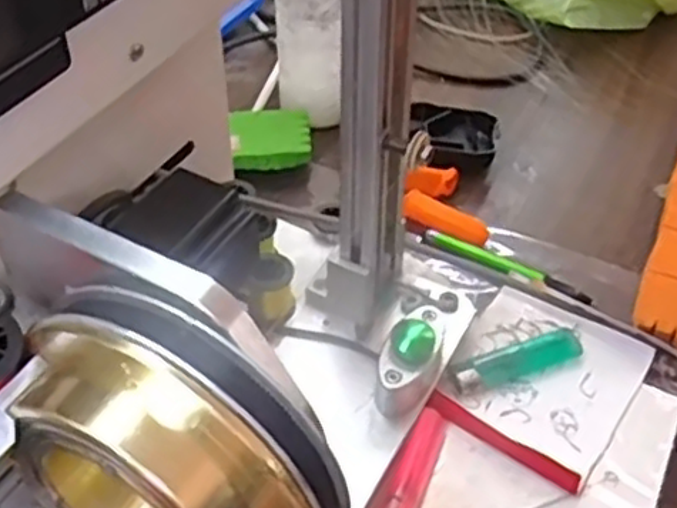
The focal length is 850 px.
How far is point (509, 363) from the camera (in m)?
0.481
